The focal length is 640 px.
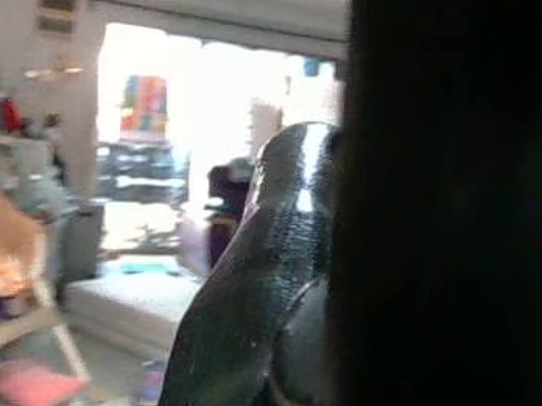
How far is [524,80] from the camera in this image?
2.40 inches

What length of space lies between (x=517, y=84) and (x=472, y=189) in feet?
0.037

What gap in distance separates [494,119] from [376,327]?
2.5cm

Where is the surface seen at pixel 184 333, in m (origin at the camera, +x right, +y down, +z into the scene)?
(-0.010, 0.016, 0.081)

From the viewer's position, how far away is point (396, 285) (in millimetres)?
66

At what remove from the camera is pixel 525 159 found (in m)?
0.063

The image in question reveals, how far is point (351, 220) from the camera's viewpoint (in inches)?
2.66

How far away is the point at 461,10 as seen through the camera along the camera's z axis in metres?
0.059

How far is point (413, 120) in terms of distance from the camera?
0.063 meters

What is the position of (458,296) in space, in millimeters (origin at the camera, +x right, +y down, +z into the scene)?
(19, 10, 65)

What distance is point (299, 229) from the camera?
0.079 metres

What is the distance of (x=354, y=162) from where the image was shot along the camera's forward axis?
2.63 inches

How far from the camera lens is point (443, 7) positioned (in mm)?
59

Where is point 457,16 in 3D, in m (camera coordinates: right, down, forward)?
(0.018, -0.018, 0.059)
